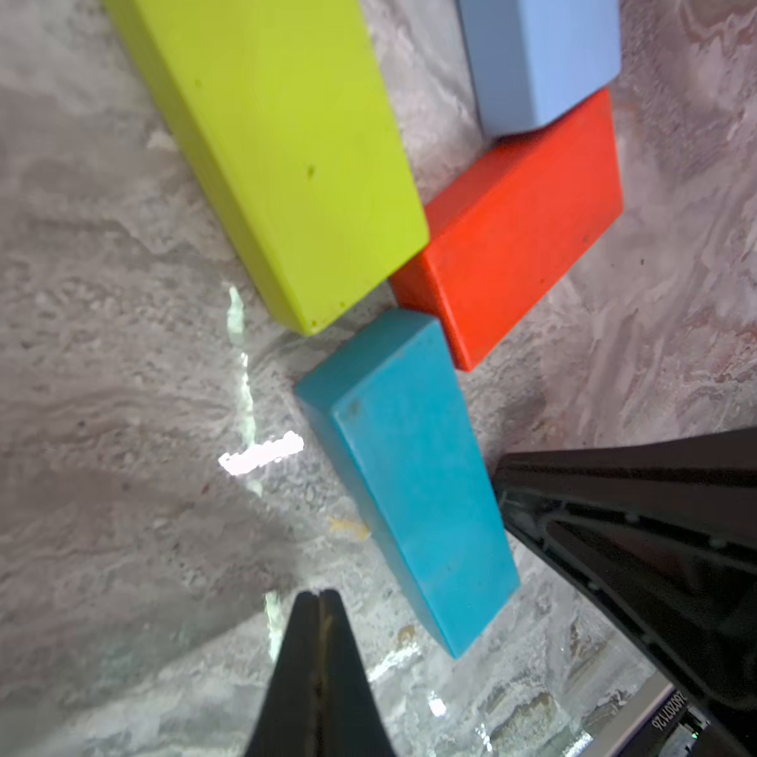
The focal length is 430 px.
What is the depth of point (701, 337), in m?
0.183
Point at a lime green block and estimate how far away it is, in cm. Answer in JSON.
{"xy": [256, 60], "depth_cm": 5.7}
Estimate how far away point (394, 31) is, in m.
0.082
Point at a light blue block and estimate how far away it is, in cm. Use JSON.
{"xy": [381, 397], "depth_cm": 8.2}
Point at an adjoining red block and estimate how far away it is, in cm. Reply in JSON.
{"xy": [526, 210], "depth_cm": 8.9}
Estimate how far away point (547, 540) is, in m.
0.118
